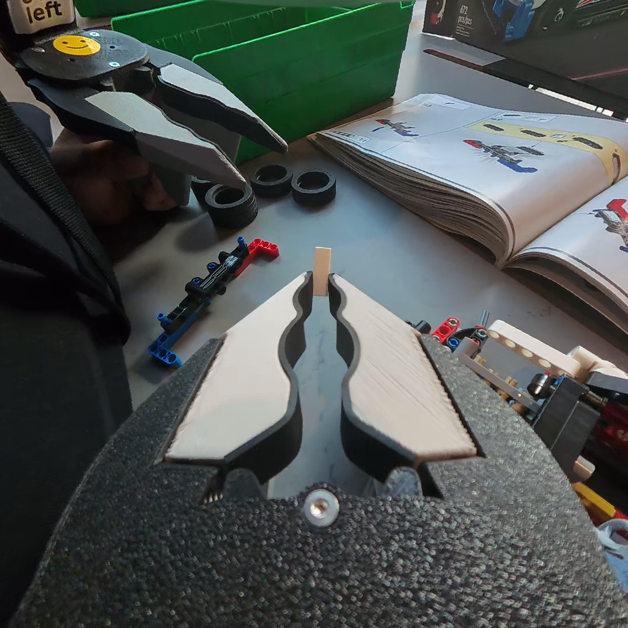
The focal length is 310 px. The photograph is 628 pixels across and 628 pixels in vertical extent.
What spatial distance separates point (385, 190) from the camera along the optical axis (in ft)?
0.946

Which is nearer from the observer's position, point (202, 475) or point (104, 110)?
point (202, 475)

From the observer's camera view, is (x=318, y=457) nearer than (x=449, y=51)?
Yes

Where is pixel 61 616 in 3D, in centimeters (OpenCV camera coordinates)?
(-3.3, 4.0, 4.3)

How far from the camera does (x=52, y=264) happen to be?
0.509 feet

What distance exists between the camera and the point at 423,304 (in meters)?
0.216

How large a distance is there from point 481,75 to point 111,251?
0.541 meters

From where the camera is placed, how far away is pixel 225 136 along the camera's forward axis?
23.0 cm

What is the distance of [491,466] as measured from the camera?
0.061 meters

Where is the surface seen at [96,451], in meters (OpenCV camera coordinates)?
(-0.105, 0.066, 0.157)

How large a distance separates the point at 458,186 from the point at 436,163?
0.045m

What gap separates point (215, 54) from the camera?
10.03 inches

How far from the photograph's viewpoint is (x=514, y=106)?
1.241ft

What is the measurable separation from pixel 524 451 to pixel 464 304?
16.5cm

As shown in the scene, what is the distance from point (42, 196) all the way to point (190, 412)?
0.160 meters

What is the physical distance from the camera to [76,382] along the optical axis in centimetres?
16.1

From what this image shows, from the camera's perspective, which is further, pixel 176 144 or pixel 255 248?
pixel 255 248

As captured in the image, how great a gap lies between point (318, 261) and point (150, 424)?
98 mm

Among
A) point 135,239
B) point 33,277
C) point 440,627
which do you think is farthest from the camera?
point 135,239

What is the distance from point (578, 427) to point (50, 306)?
239mm

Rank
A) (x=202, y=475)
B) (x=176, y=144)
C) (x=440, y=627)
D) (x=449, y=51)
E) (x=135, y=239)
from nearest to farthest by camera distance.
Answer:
(x=440, y=627) < (x=202, y=475) < (x=176, y=144) < (x=135, y=239) < (x=449, y=51)

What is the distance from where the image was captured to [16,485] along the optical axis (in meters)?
0.120

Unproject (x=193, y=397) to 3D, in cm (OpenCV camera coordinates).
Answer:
(-2.9, 2.0, 7.7)
